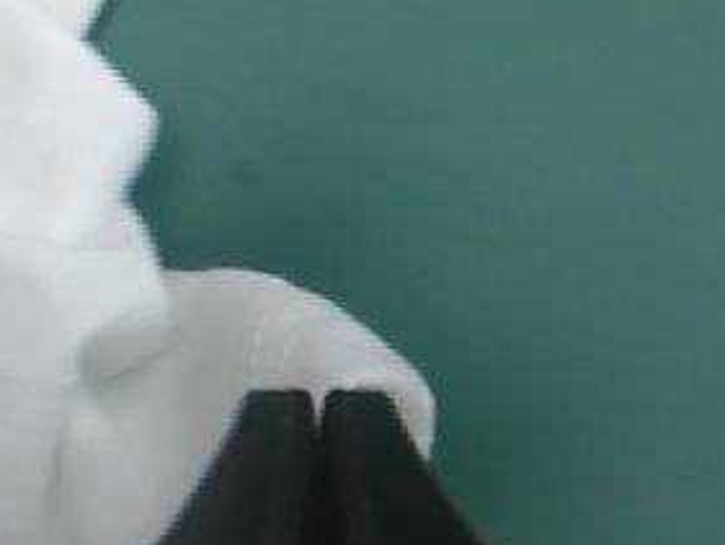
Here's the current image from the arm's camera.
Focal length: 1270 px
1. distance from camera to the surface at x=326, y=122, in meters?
0.199
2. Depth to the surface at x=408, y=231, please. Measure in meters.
0.200
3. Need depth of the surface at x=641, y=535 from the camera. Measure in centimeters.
20.3
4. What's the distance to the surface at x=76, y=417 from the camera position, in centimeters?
17.9
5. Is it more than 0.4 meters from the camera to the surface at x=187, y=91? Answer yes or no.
No
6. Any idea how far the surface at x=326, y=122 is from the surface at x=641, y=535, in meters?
0.079
